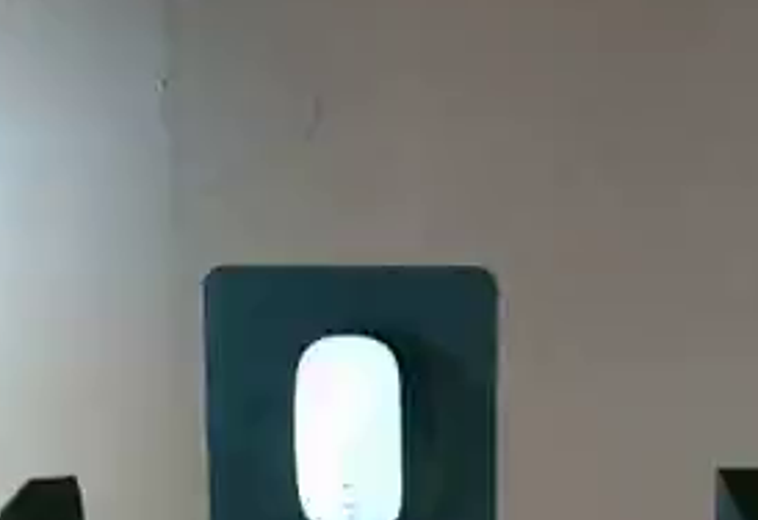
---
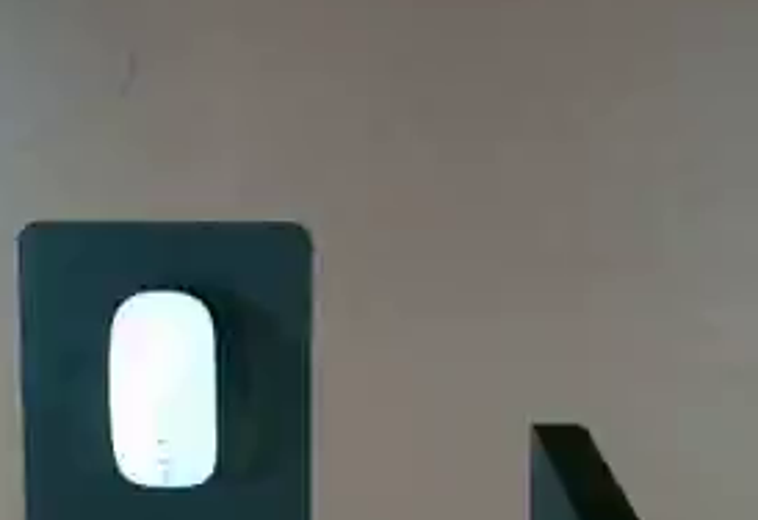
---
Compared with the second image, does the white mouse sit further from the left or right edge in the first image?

Left.

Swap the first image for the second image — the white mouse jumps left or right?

Left.

